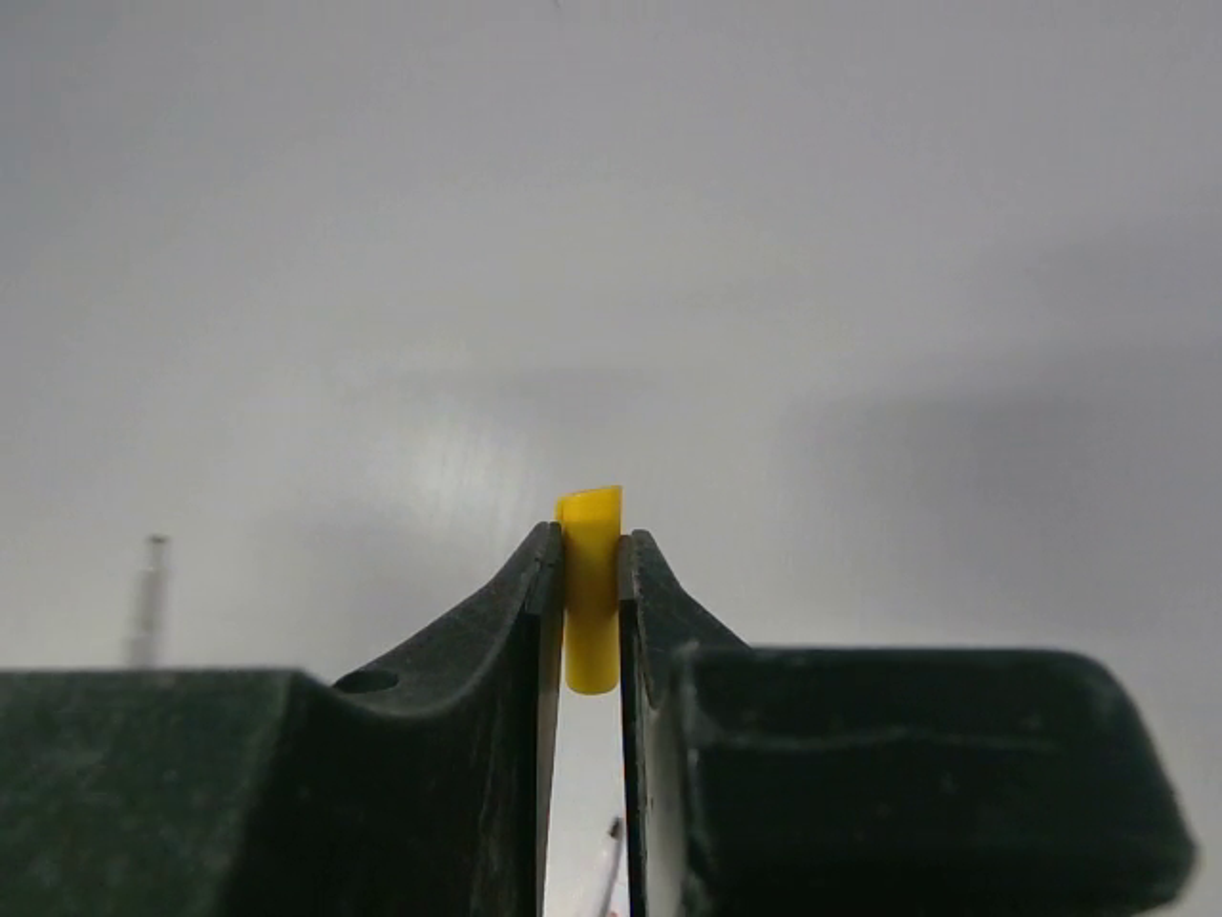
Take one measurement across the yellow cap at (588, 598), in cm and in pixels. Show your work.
True size ≈ 4.1 cm
Opposite edges: (588, 490), (588, 694)
Size in the image = 694 - 490 = 204 px
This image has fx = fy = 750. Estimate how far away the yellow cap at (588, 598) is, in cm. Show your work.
Depth = focal length × true size / size in the image = 750 × 4.1 / 204 = 15.1 cm
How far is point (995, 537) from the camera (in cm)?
28.5
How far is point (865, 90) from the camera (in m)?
0.363
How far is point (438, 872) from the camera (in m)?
0.061
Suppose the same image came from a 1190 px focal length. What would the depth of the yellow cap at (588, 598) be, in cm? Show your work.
Depth = focal length × true size / size in the image = 1190 × 4.1 / 204 = 23.9 cm
